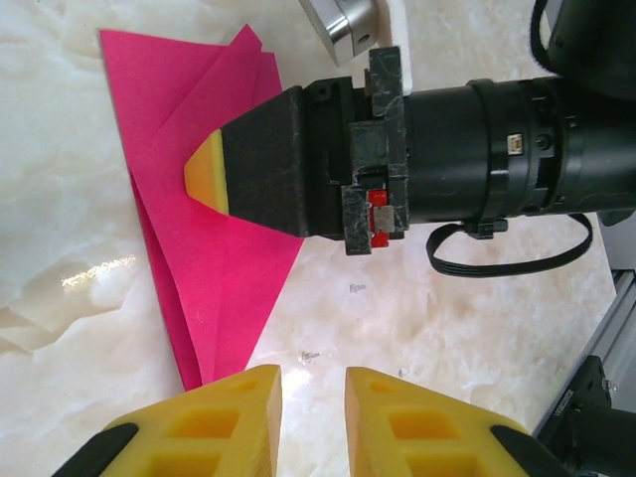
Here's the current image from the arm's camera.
### Would you say the spot at pixel <88, 277> lies more than 15 inches from where the camera is?
A. No B. Yes
A.

### Would you say the spot at pixel <67, 27> lies more than 10 inches from where the camera is?
A. No B. Yes
A.

### Would you say the spot at pixel <124, 30> lies more than 3 inches from where the camera is?
A. No B. Yes
B.

### Would you say the spot at pixel <421, 98> lies more than 10 inches from where the camera is?
A. Yes B. No
B.

### Would you say the spot at pixel <221, 97> lies more than 4.1 inches from where the camera is?
A. No B. Yes
B.

### Would you say the spot at pixel <492, 81> lies more than 2.4 inches from where the camera is?
A. No B. Yes
B.

### From the camera, how far is the spot at pixel <80, 347>?
A. 9.7 inches B. 23.7 inches C. 6.2 inches D. 15.2 inches
C.

### Taking depth into account, what's the distance between the spot at pixel <421, 98> and the spot at pixel <492, 81>?
A. 1.0 inches B. 2.1 inches
A.

